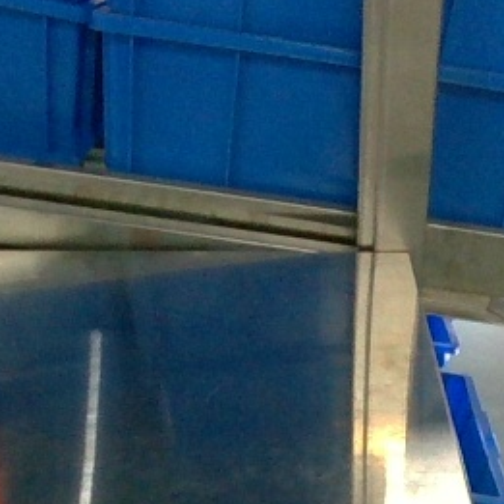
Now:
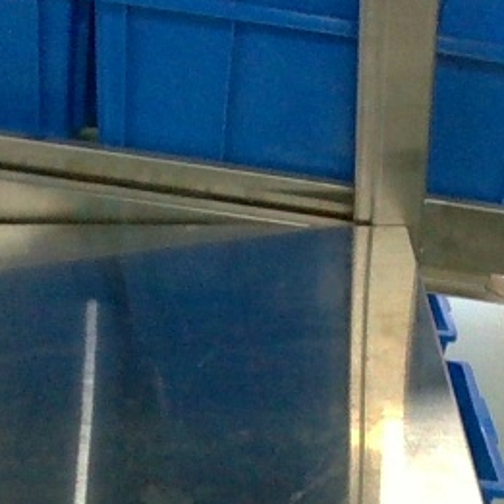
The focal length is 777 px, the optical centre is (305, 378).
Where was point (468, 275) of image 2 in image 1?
[469, 296]
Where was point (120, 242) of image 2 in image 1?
[127, 269]
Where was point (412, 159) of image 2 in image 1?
[414, 185]
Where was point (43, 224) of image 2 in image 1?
[51, 250]
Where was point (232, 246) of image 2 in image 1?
[237, 273]
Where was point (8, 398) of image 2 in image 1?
[20, 433]
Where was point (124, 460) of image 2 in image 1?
[133, 498]
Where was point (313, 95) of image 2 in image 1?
[317, 122]
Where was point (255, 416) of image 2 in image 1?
[261, 451]
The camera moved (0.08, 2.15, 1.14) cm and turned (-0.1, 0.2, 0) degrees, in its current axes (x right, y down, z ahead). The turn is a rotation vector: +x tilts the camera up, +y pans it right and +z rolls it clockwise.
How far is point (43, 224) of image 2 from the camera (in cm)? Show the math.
In image 1: (51, 250)
Lens distortion: small
With the camera's turn undone = (51, 250) rotated by (0.1, -0.2, 0) degrees = (48, 248)
Disparity in y = 248 − 224 = 24 px
Pixels from centre = 248 − 378 = -130 px
Depth = (focal length × move down − pixels from centre × move ahead) ÷ disparity = (777 × 2.15 − (-130) × 1.14) ÷ 24 = (1670.55 − (-148.2)) ÷ 24 = 1818.75 ÷ 24 = 75.8 cm
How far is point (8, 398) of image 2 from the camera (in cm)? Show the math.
In image 1: (20, 433)
Lens distortion: small
With the camera's turn undone = (20, 433) rotated by (0.1, -0.2, 0) degrees = (17, 432)
Disparity in y = 432 − 398 = 34 px
Pixels from centre = 432 − 378 = 54 px
Depth = (focal length × move down − pixels from centre × move ahead) ÷ disparity = (777 × 2.15 − 54 × 1.14) ÷ 34 = (1670.55 − 61.56) ÷ 34 = 1608.99 ÷ 34 = 47.3 cm
